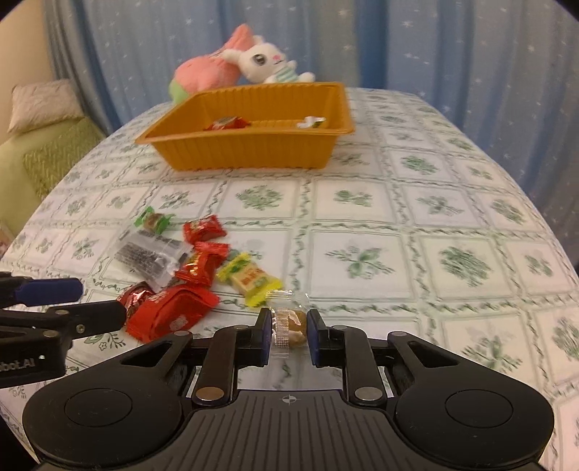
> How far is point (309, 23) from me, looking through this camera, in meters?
Looks like 0.601 m.
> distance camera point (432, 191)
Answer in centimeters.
It's roughly 28.1 cm from the lens.
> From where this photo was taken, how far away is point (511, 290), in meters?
I'd say 0.178 m.
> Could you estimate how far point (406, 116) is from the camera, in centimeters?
Roughly 45.8 cm.
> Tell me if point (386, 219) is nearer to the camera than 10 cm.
no
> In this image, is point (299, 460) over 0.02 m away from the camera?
yes
